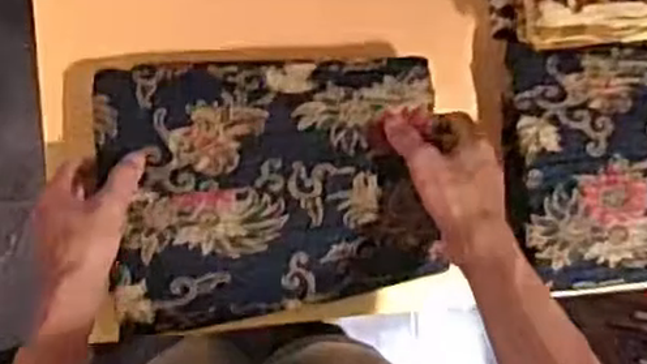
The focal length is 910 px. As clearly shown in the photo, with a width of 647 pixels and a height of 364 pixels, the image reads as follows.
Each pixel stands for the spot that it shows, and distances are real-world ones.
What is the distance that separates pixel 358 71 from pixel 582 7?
16.7 cm

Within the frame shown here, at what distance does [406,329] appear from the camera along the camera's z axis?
1487 millimetres

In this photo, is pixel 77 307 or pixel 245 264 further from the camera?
pixel 245 264

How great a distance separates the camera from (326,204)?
2.236 feet

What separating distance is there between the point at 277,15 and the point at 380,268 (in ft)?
0.79

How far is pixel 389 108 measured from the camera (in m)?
0.70

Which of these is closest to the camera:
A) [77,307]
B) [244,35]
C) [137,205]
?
[77,307]

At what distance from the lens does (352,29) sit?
78.3 centimetres

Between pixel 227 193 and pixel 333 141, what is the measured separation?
0.09m

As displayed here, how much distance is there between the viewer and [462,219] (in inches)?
23.84

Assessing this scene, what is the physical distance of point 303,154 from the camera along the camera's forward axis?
2.244ft

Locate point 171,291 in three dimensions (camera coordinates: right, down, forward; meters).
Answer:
(-0.112, 0.080, 0.662)

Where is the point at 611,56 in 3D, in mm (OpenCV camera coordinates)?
(226, -99, 736)

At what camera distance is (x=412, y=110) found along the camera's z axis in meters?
0.70

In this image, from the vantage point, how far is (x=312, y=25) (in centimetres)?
78.5

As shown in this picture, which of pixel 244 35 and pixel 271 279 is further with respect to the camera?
pixel 244 35

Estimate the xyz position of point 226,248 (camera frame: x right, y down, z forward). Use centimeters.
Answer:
(-7.2, 4.9, 66.8)

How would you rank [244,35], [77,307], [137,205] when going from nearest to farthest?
[77,307] → [137,205] → [244,35]

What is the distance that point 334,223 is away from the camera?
0.68 meters

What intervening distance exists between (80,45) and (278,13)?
0.563 feet

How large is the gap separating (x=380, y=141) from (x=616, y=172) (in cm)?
18.6

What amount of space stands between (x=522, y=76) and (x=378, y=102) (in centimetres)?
12.6
